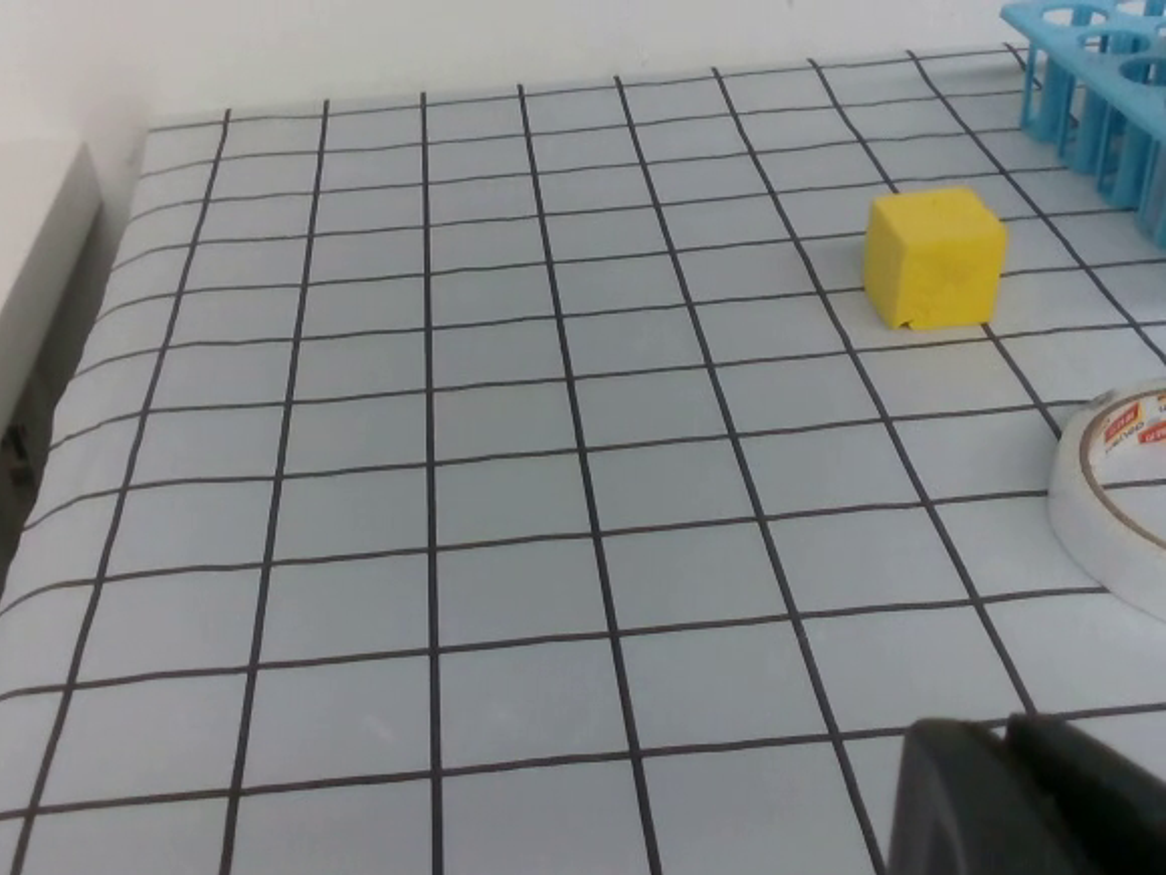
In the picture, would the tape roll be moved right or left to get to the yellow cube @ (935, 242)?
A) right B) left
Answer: B
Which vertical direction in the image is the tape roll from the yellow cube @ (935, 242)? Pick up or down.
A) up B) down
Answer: B
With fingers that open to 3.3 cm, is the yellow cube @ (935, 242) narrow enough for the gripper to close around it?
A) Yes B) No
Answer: B
